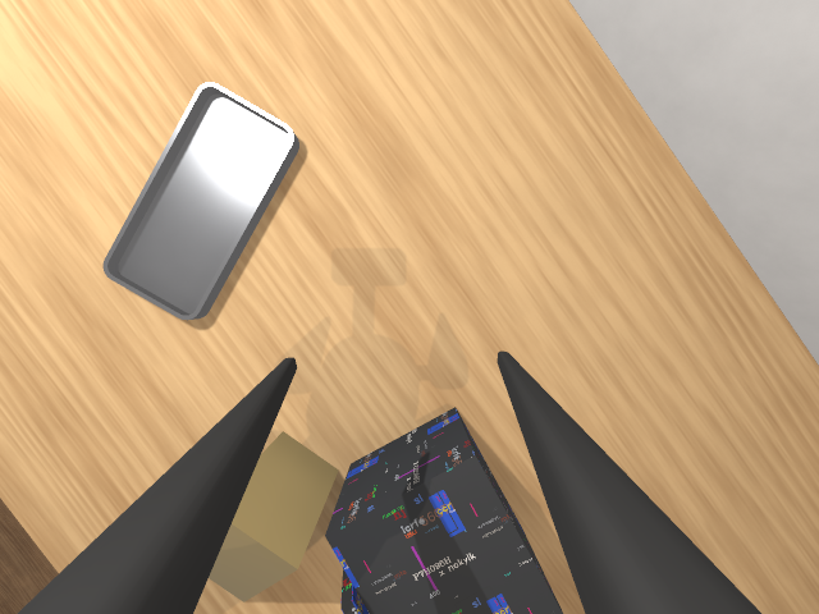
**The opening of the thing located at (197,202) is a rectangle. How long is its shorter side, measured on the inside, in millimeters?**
Approximately 71 millimeters

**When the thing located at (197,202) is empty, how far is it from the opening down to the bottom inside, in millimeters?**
Approximately 8 millimeters

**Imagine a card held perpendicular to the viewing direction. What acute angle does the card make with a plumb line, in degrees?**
Approximately 88 deg

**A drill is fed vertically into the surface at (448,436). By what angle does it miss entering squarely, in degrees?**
Approximately 90 deg

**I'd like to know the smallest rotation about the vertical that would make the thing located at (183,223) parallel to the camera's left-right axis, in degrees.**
Approximately 60 deg

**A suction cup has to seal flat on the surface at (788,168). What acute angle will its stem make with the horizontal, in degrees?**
Approximately 0 deg

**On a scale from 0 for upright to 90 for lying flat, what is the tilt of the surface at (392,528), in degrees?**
Approximately 90 deg

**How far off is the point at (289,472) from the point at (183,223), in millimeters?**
Approximately 194 millimeters

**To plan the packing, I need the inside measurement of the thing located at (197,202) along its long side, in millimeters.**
Approximately 153 millimeters

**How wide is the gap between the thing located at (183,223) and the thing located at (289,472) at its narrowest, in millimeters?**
Approximately 105 millimeters

